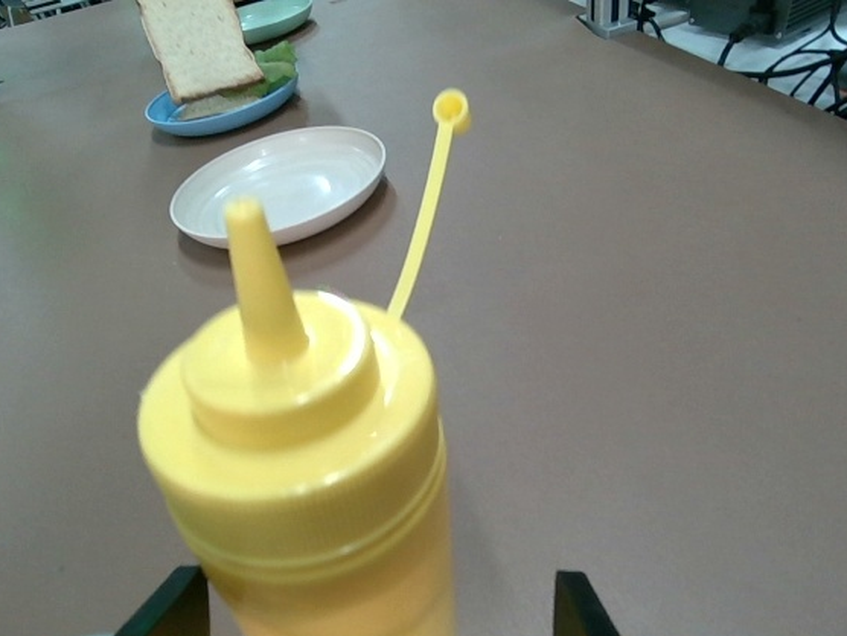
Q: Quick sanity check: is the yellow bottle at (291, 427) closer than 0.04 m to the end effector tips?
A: No.
